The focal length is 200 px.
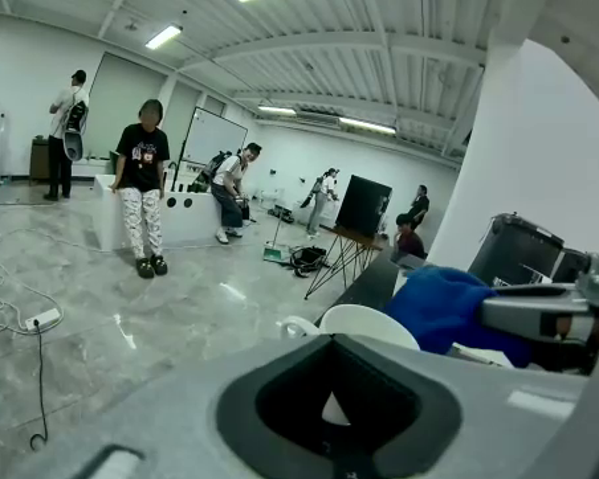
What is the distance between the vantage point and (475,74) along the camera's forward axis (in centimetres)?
137.5

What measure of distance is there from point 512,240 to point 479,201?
1.419 ft

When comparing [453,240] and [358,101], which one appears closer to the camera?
[453,240]

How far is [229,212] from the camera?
2.500 metres

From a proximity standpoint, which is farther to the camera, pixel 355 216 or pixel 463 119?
pixel 463 119

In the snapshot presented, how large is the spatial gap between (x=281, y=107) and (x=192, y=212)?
358.9cm

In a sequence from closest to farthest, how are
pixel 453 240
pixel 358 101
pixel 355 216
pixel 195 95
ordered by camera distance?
pixel 453 240 → pixel 355 216 → pixel 358 101 → pixel 195 95

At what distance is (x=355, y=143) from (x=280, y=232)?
2.715 m

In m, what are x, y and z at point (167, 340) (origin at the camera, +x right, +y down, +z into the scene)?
(-0.796, 0.587, 1.035)

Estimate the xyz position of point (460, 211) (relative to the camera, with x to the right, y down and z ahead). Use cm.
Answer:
(107.8, -19.9, 108.1)

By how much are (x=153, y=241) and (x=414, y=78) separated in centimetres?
370.6

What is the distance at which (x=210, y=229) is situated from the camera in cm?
255.0

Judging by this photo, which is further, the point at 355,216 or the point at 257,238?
the point at 257,238

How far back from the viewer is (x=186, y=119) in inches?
170.40

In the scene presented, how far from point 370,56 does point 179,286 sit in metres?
3.424

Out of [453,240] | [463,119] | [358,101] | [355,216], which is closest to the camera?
[453,240]

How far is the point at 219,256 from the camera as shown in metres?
2.261

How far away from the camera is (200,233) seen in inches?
96.81

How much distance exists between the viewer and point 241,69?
3362 mm

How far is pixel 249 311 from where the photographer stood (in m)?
1.535

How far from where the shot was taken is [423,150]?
11.922 feet

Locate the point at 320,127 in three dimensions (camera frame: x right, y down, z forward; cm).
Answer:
(43.9, -276.3, 454.0)

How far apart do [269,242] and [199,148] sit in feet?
6.769
